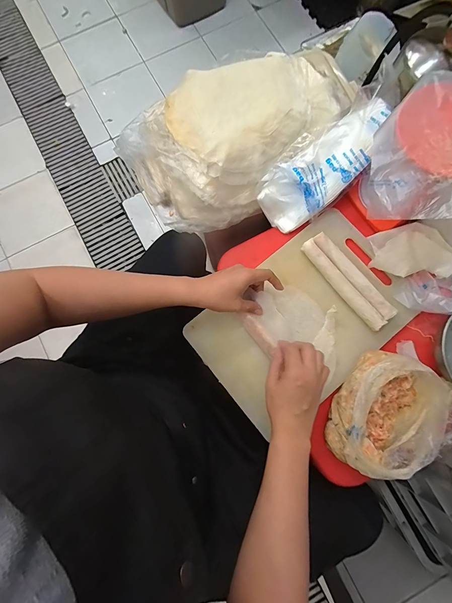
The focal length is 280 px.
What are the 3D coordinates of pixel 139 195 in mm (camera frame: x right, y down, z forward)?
(-376, -463, 1238)

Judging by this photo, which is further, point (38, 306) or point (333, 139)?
point (333, 139)

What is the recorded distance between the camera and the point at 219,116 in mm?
506

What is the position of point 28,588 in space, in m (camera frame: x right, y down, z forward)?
(-0.117, 0.170, 0.168)

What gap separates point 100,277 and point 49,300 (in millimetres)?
70

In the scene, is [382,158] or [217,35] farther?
[217,35]

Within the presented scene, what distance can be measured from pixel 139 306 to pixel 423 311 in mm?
514

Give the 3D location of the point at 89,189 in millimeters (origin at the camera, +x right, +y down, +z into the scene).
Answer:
(-607, -498, 1264)

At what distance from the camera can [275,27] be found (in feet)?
4.727

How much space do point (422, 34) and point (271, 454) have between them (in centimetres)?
90.6

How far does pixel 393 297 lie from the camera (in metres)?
0.539

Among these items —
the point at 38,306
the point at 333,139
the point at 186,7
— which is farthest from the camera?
the point at 186,7

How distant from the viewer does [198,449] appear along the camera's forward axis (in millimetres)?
468

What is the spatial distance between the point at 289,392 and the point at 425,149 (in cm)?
42.5

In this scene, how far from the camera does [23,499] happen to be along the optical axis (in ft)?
0.551

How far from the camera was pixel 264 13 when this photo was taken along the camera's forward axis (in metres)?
1.430

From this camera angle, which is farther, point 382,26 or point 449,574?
point 382,26

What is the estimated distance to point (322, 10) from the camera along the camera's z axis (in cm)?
137.1

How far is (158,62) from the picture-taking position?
1.420 m

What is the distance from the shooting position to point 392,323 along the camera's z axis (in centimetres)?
52.5

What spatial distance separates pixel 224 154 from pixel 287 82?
19.6 centimetres

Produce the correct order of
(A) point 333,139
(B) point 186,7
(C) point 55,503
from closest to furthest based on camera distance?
(C) point 55,503, (A) point 333,139, (B) point 186,7

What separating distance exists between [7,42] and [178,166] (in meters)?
1.720
